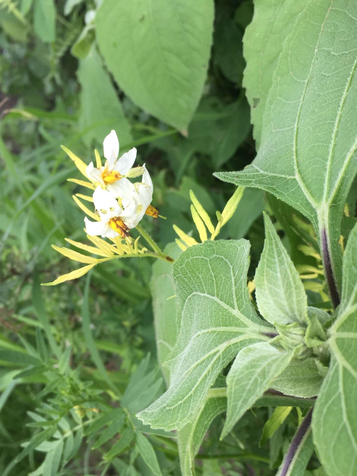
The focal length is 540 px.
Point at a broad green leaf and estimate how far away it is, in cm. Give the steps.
Location: (206, 326)
Endpoints: (175, 428), (231, 241)
Apparent size = √((231 - 175)² + (428 - 241)²) = 195 px
Physical size ≈ 10.5 cm
Depth = focal length × physical size / apparent size = 540 × 10.5 / 195 = 29.1 cm
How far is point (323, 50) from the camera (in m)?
0.305
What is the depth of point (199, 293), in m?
0.301
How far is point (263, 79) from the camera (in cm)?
37.7
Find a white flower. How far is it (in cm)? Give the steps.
Location: (115, 168)
Endpoints: (112, 130), (117, 197)
Apparent size = √((117 - 112)² + (197 - 130)²) = 67 px
Physical size ≈ 3.6 cm
Depth = focal length × physical size / apparent size = 540 × 3.6 / 67 = 29.0 cm
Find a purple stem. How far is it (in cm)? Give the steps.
Location: (329, 271)
Endpoints: (322, 228), (335, 308)
Apparent size = √((335 - 322)² + (308 - 228)²) = 81 px
Physical size ≈ 4.4 cm
Depth = focal length × physical size / apparent size = 540 × 4.4 / 81 = 29.3 cm
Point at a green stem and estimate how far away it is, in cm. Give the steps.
Location: (154, 245)
Endpoints: (136, 225), (171, 262)
Apparent size = √((171 - 136)² + (262 - 225)²) = 51 px
Physical size ≈ 3.0 cm
Depth = focal length × physical size / apparent size = 540 × 3.0 / 51 = 31.8 cm
